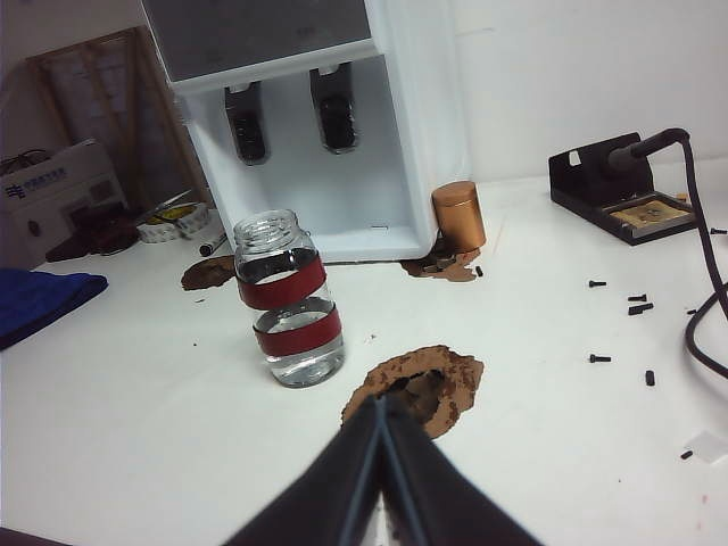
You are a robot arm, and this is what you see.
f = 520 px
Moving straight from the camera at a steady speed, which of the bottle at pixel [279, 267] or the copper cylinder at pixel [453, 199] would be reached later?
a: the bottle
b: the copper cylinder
b
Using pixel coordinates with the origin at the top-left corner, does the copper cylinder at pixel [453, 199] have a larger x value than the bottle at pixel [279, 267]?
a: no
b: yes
b
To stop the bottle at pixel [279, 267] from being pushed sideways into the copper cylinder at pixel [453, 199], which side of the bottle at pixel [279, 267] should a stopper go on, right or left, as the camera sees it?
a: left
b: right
b
